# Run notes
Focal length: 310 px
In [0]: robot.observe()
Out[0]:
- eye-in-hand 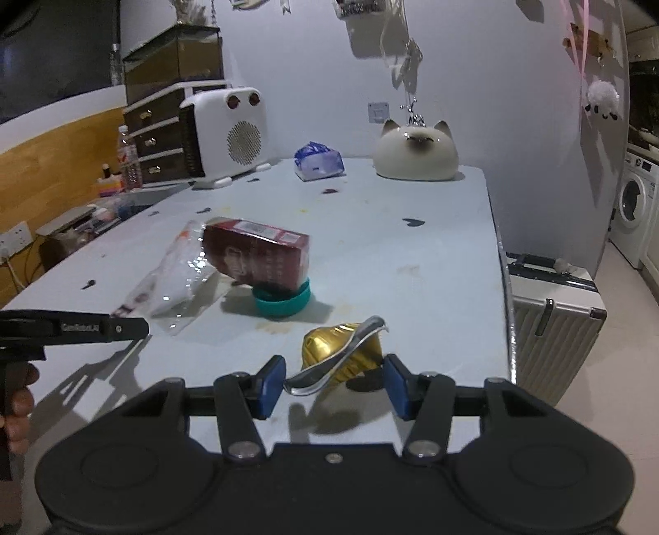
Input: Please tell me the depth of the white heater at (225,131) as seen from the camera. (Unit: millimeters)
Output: Looks like 615mm.
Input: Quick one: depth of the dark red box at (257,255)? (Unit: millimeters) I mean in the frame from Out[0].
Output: Roughly 230mm.
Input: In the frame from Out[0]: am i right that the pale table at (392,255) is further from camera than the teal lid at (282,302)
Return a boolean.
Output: True
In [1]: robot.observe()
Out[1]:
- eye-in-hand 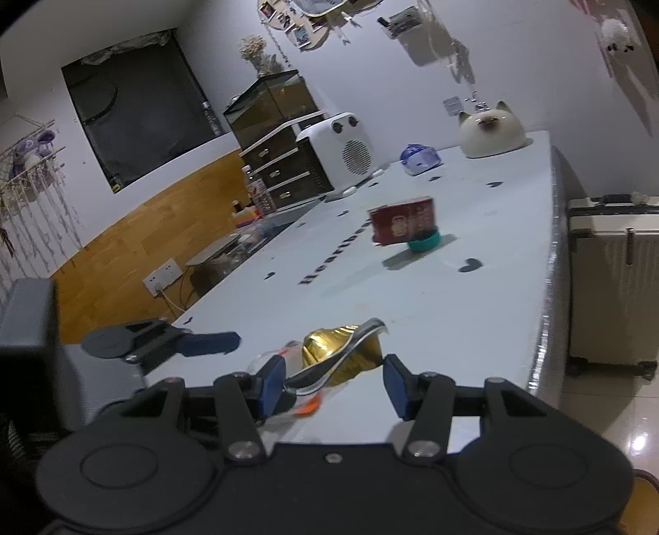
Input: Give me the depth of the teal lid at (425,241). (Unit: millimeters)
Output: Depth: 393mm.
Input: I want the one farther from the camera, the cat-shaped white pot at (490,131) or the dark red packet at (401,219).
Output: The cat-shaped white pot is more distant.
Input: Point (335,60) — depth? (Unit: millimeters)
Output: That's 877mm.
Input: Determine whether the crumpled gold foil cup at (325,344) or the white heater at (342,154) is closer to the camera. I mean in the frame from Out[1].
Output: Going with the crumpled gold foil cup.
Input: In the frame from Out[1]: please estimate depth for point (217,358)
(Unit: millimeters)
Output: 413mm.
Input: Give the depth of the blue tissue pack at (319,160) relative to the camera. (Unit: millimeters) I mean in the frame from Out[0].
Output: Depth: 597mm.
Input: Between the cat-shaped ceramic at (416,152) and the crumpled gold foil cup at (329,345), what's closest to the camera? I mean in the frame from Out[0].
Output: The crumpled gold foil cup is the nearer one.
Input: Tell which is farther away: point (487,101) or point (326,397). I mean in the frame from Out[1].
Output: The more distant is point (487,101).
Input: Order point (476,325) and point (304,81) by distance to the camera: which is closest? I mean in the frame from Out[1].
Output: Point (476,325) is closer.
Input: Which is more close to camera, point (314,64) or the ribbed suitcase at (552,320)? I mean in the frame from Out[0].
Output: the ribbed suitcase at (552,320)
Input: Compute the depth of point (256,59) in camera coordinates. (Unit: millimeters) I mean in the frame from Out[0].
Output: The camera is 719mm from point (256,59).
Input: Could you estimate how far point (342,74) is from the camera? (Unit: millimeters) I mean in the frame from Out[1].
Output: Roughly 906mm.
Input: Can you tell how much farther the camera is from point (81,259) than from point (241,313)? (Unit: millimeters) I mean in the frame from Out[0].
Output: Point (81,259) is farther by 156mm.
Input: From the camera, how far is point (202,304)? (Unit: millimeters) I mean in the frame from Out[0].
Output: It's 276mm away.
